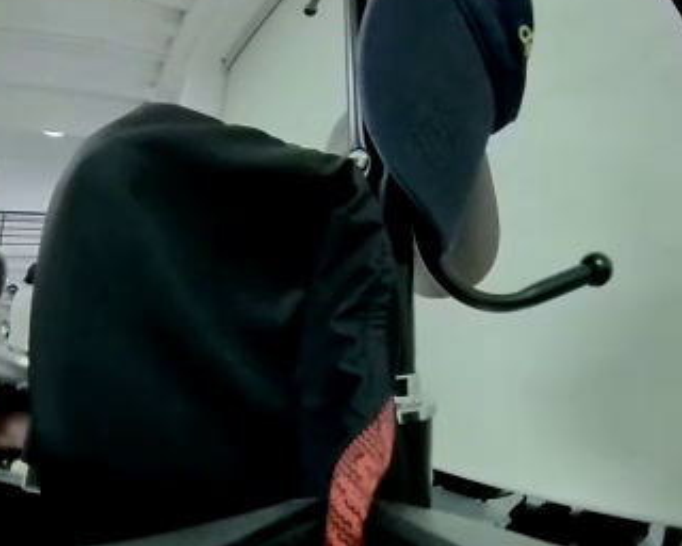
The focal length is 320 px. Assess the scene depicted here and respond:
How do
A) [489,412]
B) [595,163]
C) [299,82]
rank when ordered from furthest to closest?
[299,82]
[489,412]
[595,163]

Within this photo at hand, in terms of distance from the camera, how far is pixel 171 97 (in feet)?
6.511

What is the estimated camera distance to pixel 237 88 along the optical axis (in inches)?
62.41

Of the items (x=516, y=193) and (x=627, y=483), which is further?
(x=516, y=193)

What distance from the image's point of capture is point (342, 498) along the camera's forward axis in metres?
0.081

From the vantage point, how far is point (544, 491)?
36.4 centimetres

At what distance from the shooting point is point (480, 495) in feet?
3.179

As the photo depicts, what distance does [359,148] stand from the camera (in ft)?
0.542

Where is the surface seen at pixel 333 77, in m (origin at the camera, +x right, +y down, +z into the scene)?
(-0.024, -0.583, 0.922)

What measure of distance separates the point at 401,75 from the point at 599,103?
49.2cm

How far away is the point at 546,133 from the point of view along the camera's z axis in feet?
1.491

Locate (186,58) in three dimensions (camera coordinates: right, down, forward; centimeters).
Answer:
(-92.4, -133.8, 175.9)

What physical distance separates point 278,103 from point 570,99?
102.0cm

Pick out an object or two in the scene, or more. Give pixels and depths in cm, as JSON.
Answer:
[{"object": "navy cap", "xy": [444, 77], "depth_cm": 12.4}]

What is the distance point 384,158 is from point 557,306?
41.6 cm

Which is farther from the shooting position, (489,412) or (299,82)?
(299,82)

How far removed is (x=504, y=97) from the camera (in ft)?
0.482

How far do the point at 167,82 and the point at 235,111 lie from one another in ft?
3.250
